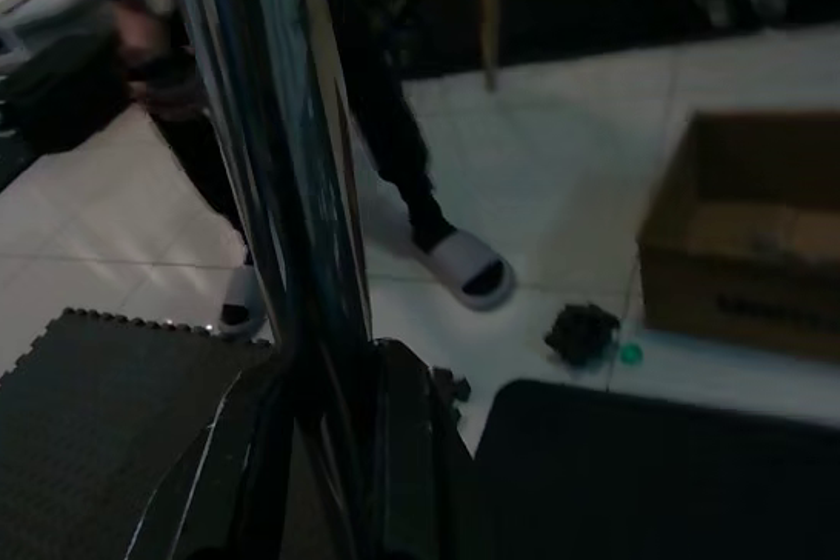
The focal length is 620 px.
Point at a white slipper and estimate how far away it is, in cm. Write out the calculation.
Pixel: (459, 256)
Opposite edges: (443, 239), (502, 302)
Size in pixels = √((502 − 443)² + (302 − 239)²) = 86 px
Physical size ≈ 13.9 cm
Depth = focal length × physical size ÷ size in pixels = 620 × 13.9 ÷ 86 = 100.2 cm
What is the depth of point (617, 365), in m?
0.810
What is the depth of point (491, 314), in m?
0.943
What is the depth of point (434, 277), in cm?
103.9
